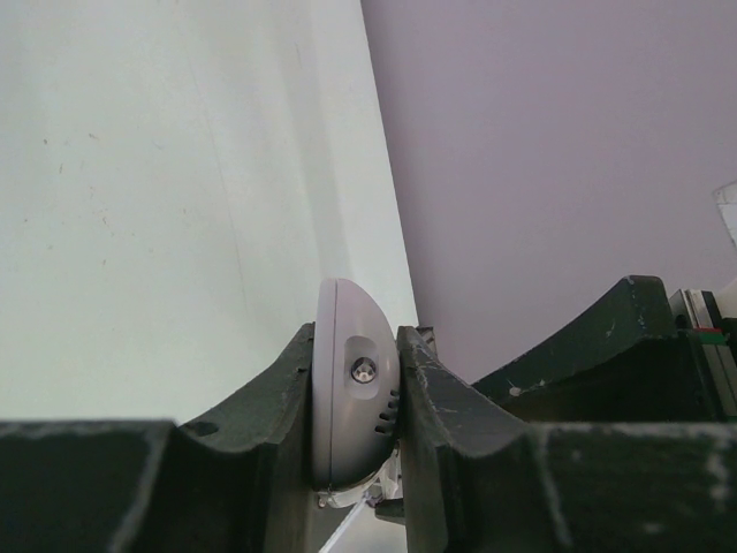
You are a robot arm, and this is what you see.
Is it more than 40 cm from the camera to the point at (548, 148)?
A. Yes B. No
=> A. Yes
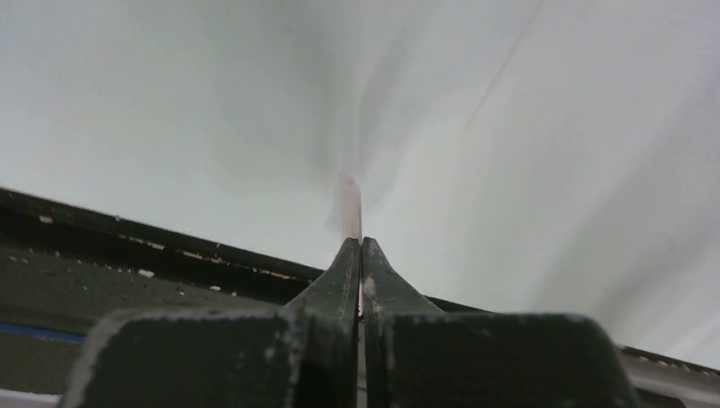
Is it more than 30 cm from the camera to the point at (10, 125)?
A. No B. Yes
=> A. No
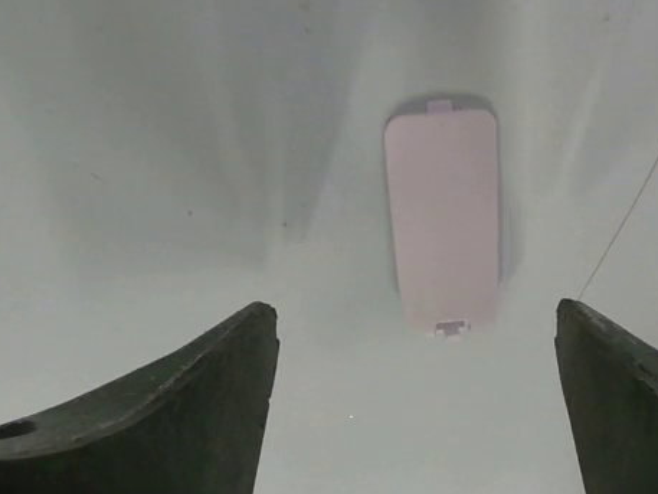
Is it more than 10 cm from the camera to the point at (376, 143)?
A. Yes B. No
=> A. Yes
